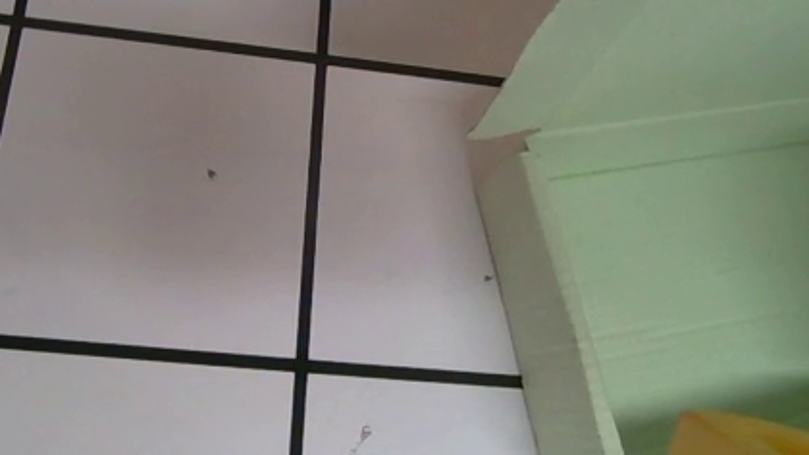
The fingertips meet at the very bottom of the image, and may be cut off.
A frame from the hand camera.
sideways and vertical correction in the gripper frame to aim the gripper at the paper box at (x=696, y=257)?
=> To line the gripper up with the paper box at (x=696, y=257) in its own frame, it should move 13.0 centimeters right and 6.8 centimeters down.
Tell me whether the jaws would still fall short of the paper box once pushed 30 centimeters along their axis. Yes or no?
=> No
